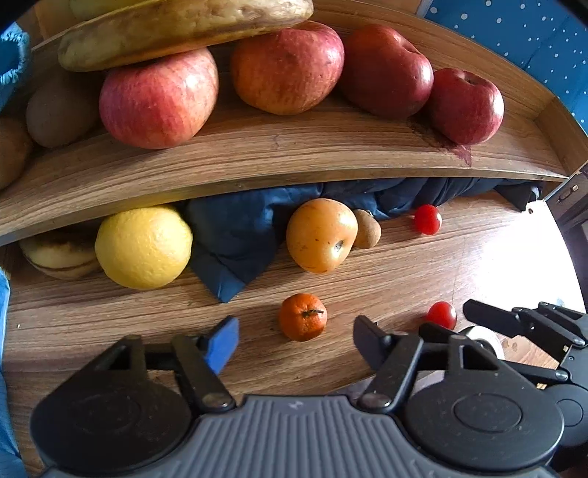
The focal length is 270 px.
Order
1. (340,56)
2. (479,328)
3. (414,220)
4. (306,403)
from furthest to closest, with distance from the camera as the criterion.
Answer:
(414,220), (479,328), (340,56), (306,403)

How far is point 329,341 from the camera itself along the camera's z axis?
176mm

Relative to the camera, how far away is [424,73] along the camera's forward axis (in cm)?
13.2

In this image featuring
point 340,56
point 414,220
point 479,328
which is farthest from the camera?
point 414,220

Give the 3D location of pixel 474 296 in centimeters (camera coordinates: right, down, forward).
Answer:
(16.1, 3.8, 20.8)

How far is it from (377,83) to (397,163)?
53mm

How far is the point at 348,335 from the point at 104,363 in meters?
0.150

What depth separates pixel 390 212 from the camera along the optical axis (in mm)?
214

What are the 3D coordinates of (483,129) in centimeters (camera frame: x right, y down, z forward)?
(13.5, -9.1, 14.8)

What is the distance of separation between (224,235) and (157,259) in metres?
0.043

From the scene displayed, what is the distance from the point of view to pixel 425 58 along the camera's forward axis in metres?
0.133

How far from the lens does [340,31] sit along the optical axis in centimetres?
14.3

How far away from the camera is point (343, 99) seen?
17.1 centimetres

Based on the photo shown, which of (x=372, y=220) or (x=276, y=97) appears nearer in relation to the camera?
(x=276, y=97)

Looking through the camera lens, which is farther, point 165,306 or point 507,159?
point 507,159

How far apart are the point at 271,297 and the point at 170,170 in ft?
0.338

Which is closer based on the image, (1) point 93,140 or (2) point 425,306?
(1) point 93,140

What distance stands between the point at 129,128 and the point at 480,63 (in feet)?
1.018

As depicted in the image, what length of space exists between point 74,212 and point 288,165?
0.409 feet

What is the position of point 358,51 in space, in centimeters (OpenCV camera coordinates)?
(3.8, -12.6, 13.1)

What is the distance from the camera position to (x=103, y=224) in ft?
0.424

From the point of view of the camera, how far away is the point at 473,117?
0.144 m

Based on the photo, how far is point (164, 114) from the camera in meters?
0.099
